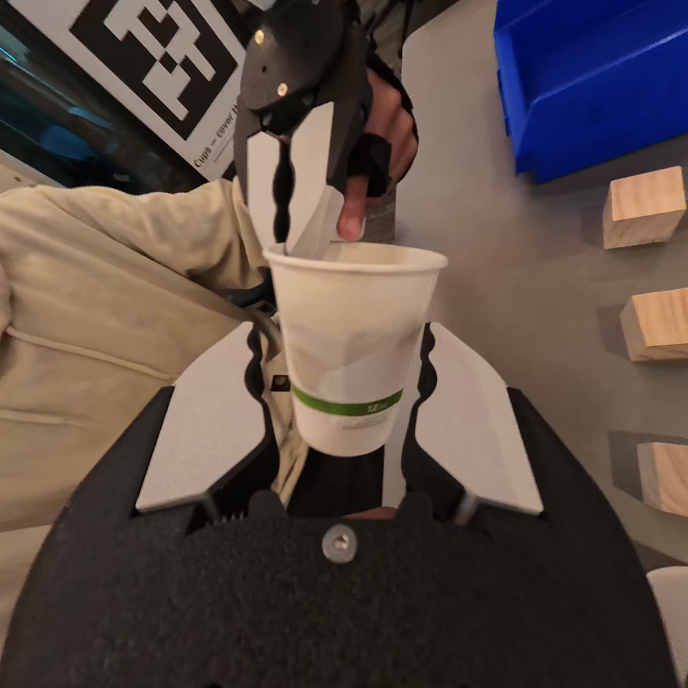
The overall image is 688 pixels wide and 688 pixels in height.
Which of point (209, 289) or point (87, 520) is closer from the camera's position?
point (87, 520)

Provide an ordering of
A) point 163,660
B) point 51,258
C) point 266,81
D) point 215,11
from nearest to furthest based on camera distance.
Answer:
point 163,660 < point 266,81 < point 51,258 < point 215,11

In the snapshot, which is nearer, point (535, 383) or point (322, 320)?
point (322, 320)

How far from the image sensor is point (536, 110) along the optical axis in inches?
8.98

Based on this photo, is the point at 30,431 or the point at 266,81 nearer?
the point at 266,81

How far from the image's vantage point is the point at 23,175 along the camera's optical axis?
237.7 centimetres

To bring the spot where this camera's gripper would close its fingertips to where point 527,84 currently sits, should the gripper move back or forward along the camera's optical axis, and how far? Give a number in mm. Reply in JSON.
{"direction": "forward", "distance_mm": 206}

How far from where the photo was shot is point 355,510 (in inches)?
17.59

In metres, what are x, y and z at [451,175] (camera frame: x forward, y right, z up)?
(0.370, 0.137, 0.216)

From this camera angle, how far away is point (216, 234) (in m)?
0.46

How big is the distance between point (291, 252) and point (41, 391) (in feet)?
1.18

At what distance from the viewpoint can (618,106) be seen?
22.6cm

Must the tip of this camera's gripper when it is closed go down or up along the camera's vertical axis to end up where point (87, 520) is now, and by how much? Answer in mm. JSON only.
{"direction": "down", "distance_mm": 44}

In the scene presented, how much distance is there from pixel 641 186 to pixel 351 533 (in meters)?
0.32

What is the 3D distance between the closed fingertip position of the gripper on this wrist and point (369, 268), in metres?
0.04

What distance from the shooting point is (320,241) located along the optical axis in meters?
0.16

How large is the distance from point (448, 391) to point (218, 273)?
50.4 centimetres

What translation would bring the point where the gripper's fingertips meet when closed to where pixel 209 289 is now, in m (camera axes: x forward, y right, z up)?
(0.396, -0.250, 0.092)

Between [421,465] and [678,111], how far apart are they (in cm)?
36.4

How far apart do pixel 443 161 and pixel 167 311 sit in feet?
1.45

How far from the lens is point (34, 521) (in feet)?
1.02

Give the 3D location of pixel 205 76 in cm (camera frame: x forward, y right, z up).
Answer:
(44.5, -21.3, 41.2)

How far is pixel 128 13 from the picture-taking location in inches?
14.71

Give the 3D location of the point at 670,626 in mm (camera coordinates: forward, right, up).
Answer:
(175, 198, -171)

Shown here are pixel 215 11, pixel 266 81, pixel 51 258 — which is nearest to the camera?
pixel 266 81

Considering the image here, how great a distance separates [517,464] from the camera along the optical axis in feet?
0.22
